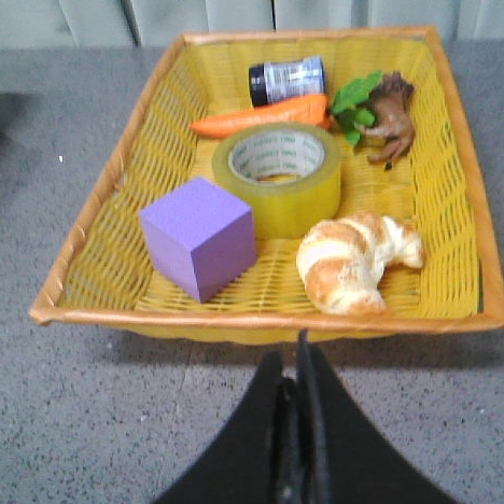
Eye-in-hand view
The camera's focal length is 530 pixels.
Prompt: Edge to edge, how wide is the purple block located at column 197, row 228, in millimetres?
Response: My estimate is 83 millimetres.

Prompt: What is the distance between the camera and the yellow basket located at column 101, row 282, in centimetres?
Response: Maybe 37.2 centimetres.

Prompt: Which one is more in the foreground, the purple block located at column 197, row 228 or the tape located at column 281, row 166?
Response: The closer one is the purple block.

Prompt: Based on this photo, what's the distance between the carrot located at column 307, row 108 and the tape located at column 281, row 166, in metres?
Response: approx 0.066 metres

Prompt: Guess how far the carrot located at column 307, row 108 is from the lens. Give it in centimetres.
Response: I'd estimate 51.6 centimetres.

